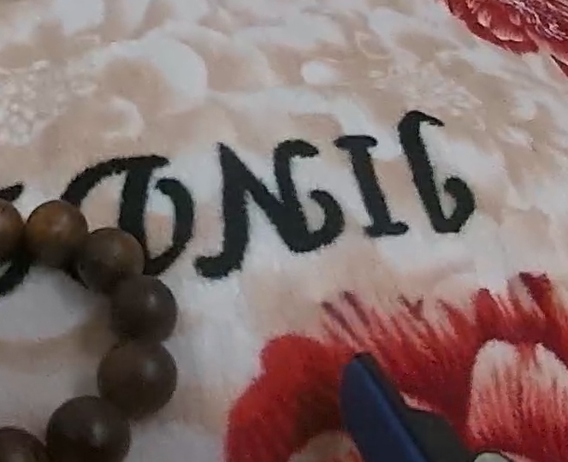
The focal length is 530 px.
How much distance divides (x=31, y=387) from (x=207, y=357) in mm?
47

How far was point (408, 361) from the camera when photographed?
0.484 ft

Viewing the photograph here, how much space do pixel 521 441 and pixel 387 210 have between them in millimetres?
93

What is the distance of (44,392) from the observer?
12.2 cm

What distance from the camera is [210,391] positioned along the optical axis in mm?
129

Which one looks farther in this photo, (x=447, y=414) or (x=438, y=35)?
(x=438, y=35)

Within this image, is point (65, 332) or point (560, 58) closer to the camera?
point (65, 332)

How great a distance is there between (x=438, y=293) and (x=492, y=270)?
0.028 meters

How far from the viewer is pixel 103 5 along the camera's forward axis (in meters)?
0.246

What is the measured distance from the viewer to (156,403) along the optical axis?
0.117 meters

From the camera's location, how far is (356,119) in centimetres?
22.1

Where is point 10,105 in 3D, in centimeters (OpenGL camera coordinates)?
(-10.9, 5.2, -18.9)

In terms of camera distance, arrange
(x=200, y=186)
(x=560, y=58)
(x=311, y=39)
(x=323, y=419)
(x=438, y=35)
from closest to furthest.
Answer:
(x=323, y=419)
(x=200, y=186)
(x=311, y=39)
(x=438, y=35)
(x=560, y=58)

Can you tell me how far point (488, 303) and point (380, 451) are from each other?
0.089 m

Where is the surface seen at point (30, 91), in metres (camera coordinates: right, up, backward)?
(-0.104, 0.059, -0.196)

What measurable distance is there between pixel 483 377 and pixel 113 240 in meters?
0.117

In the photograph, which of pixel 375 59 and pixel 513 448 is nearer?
pixel 513 448

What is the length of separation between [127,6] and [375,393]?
23.1 centimetres

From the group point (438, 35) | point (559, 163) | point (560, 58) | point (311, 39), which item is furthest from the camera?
point (560, 58)

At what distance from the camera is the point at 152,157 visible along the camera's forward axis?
0.179 m

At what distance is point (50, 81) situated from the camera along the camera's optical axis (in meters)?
0.201

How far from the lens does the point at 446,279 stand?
0.173 metres

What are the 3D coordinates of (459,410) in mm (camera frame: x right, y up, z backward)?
(52, -50, -139)
